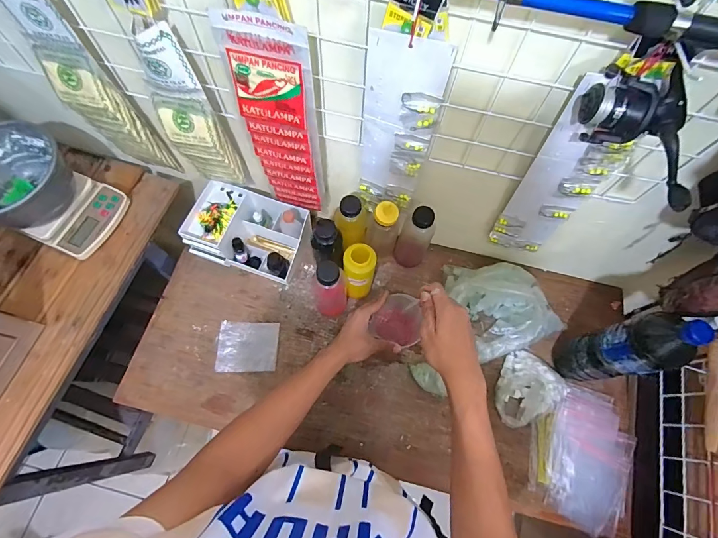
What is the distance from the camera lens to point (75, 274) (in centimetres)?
71.5

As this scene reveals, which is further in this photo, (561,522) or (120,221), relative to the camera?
(120,221)

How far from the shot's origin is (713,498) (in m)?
0.588

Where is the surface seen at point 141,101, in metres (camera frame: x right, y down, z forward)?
(-0.389, -0.299, 0.661)

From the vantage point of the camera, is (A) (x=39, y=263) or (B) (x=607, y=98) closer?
(B) (x=607, y=98)

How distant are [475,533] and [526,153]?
0.494 metres

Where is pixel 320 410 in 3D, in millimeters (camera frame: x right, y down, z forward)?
(-76, 276, 722)

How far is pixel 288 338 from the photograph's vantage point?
30.81 inches

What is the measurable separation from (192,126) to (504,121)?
478mm

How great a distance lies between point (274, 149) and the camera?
23.76 inches

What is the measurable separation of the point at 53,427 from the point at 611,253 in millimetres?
1674

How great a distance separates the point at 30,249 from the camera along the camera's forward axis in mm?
737

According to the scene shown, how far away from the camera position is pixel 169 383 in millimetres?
729

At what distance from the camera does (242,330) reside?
771mm

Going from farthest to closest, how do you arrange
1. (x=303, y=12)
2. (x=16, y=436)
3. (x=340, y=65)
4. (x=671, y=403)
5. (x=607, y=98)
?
(x=671, y=403), (x=16, y=436), (x=340, y=65), (x=303, y=12), (x=607, y=98)

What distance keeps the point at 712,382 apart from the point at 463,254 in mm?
479

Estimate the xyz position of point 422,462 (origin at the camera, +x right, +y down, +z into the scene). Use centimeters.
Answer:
(11.9, 36.6, 69.7)

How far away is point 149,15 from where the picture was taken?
1.519 ft

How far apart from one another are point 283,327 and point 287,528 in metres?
0.483

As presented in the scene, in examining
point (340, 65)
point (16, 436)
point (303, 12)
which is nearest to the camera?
point (303, 12)

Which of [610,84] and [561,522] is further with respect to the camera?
[561,522]

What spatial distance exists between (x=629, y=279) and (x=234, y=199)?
87.6 centimetres

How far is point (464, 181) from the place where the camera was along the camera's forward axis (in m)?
0.657
